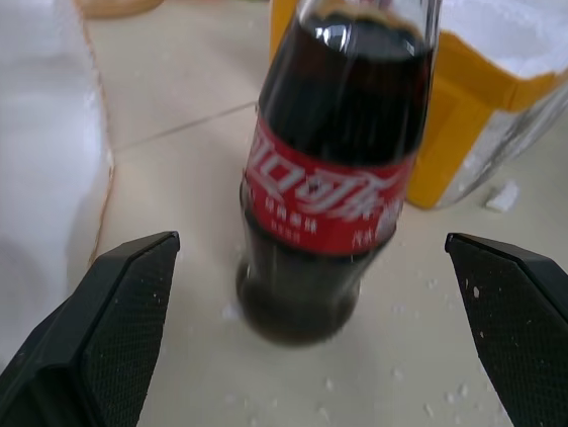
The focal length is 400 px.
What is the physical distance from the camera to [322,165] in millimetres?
105

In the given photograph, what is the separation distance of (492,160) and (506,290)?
18.1 cm

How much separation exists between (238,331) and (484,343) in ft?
0.390

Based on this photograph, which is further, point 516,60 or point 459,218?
point 459,218

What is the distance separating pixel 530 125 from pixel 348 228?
18.6 cm

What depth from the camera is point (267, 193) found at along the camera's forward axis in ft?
0.395

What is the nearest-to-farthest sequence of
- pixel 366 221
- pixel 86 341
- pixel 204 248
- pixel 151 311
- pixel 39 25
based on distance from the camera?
pixel 86 341 → pixel 151 311 → pixel 366 221 → pixel 39 25 → pixel 204 248

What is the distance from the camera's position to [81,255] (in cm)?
19.6

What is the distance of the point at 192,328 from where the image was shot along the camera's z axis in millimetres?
182

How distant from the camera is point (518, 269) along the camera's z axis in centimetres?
7.5

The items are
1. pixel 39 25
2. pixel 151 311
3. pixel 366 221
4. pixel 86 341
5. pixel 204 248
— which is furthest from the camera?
pixel 204 248

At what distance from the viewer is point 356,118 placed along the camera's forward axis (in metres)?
0.099

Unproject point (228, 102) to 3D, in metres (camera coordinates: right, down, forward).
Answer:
(-0.042, -0.083, 0.300)

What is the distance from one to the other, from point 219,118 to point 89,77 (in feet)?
0.353

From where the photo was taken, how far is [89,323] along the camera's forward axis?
61mm

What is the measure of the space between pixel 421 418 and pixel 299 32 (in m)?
0.157

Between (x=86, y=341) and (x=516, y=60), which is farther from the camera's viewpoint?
(x=516, y=60)

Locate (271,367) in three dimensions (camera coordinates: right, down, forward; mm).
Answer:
(-6, 67, 174)

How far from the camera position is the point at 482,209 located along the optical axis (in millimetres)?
256

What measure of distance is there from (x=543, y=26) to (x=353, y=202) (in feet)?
0.628

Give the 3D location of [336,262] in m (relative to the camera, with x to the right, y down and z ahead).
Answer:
(0.016, 0.016, 0.127)

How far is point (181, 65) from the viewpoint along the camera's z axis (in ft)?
1.074

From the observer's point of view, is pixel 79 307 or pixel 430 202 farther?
pixel 430 202
